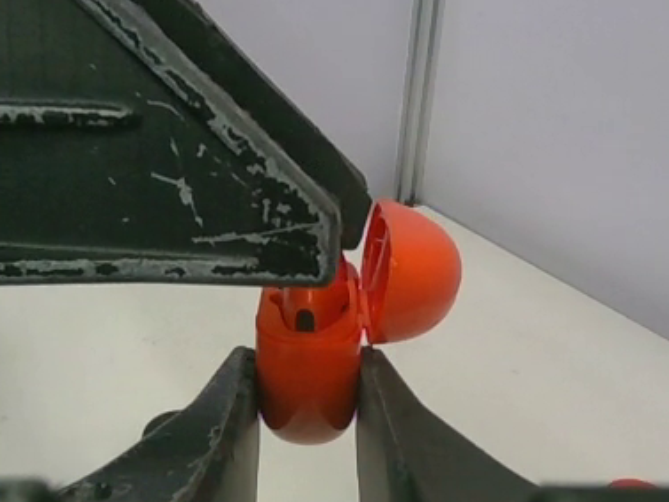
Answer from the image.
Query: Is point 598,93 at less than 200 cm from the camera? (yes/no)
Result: yes
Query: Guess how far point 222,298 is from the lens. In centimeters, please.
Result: ~68.9 cm
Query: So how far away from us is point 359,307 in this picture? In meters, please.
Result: ~0.130 m
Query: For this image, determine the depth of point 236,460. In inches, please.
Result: ~3.7 in
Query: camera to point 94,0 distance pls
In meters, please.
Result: ~0.094 m
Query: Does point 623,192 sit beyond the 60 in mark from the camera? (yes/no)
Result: no
